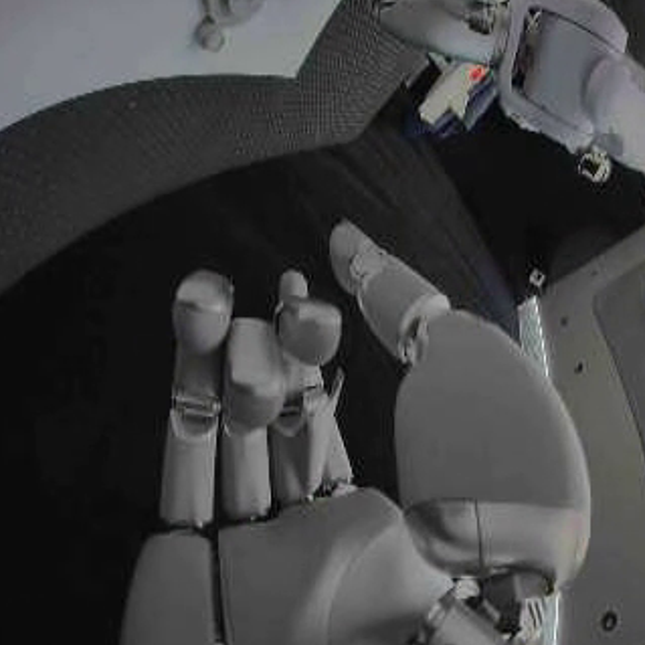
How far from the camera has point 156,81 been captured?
0.593 feet

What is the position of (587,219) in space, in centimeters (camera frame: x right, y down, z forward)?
(252.7, -85.1, 178.4)

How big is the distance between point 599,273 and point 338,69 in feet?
9.719

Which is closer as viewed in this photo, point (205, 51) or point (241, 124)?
point (205, 51)

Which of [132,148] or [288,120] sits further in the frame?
[288,120]

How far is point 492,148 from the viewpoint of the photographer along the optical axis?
201.2 centimetres

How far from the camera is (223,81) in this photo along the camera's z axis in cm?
24.1

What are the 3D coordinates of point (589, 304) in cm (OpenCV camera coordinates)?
(244.0, -16.5, 175.1)

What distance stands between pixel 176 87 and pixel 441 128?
1.973 metres

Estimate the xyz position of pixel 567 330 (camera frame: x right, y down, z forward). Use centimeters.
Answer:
(223.2, 3.9, 186.9)

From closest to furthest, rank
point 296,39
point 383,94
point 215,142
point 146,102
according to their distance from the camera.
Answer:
point 146,102, point 296,39, point 215,142, point 383,94

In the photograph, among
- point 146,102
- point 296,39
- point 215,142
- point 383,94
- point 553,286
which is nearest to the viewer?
point 146,102

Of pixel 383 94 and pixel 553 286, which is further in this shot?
pixel 553 286

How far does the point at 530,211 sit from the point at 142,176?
2.951m

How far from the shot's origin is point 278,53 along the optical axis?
0.841 feet

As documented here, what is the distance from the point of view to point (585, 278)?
1876 millimetres

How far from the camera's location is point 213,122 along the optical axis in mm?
283

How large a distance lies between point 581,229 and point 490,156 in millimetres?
1117

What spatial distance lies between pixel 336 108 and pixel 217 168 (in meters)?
0.264

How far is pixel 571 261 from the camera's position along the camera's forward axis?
2031mm

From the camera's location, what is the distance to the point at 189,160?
0.302m

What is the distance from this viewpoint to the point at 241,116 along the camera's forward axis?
0.312 metres

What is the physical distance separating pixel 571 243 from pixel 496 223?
84.1 cm
